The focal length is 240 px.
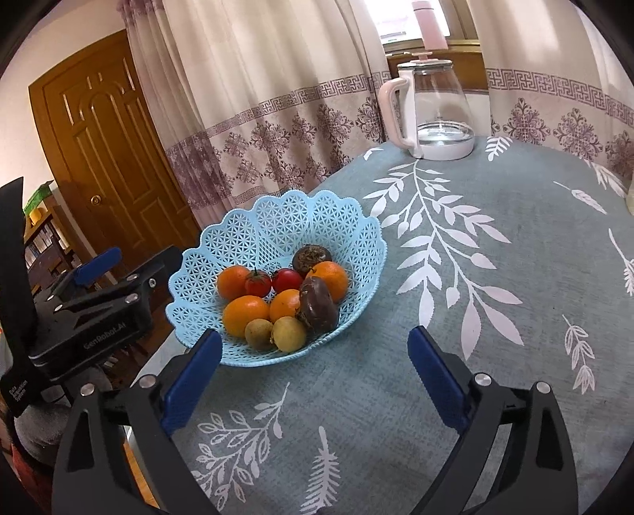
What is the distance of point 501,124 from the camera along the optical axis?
363 mm

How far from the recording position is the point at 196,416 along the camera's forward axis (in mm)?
165

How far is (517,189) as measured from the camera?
0.249 meters

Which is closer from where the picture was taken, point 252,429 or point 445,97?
point 252,429

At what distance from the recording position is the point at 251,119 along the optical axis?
2.851ft

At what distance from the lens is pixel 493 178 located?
28.5 centimetres

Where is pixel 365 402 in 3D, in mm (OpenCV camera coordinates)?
(35, 99, 148)

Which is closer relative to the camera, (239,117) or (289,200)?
(289,200)

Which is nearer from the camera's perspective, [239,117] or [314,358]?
[314,358]

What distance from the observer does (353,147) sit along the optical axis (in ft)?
2.219

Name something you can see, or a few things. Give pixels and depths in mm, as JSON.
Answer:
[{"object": "tablecloth", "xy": [495, 277], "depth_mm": 183}]

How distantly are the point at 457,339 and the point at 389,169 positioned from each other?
0.316 metres

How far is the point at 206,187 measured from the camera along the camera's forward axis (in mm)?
1312

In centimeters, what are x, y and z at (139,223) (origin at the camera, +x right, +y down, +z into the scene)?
(-121.3, -26.4, 135.7)

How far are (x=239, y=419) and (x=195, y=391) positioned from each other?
4.42 inches

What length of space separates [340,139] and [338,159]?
0.083 m

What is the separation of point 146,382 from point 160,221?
178.4 cm

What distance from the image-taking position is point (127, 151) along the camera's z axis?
3.762ft
